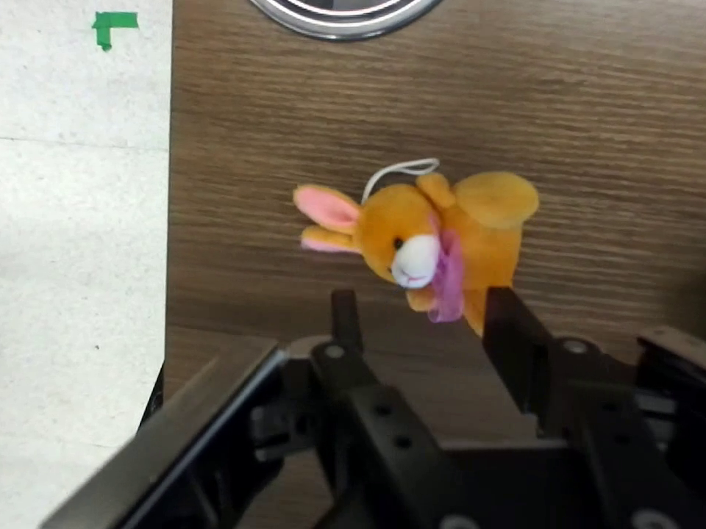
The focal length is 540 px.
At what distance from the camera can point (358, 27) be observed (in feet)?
0.602

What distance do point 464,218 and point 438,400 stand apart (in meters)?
0.085

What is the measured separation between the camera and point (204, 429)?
0.093m

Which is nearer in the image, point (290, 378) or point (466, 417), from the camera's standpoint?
point (290, 378)

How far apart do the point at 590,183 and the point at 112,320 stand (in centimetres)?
102.2

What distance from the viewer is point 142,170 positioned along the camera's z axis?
0.950 metres

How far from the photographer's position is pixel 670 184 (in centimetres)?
19.5

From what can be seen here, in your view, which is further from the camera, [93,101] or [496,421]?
[93,101]

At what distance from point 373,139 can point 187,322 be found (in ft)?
0.340

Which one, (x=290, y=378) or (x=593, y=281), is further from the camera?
(x=593, y=281)

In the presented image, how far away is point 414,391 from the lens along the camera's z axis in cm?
21.7

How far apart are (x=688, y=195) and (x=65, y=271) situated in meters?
1.059

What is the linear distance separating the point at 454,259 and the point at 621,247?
76mm

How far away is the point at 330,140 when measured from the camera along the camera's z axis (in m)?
0.197

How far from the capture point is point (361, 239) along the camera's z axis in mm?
176

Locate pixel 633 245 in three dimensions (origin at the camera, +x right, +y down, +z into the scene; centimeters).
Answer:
(10.3, -0.7, 20.1)

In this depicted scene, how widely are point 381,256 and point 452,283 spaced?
0.024 m

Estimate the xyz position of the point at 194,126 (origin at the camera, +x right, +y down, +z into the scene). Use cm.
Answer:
(-5.9, -5.1, 19.9)

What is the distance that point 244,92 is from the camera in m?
0.195

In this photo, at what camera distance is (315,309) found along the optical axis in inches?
8.36

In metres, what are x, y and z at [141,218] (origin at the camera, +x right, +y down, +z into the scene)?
(-0.386, -0.084, 0.976)

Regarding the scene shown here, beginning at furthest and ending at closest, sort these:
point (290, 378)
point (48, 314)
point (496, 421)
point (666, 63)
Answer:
point (48, 314)
point (496, 421)
point (666, 63)
point (290, 378)

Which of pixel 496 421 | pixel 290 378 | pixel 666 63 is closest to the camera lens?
pixel 290 378
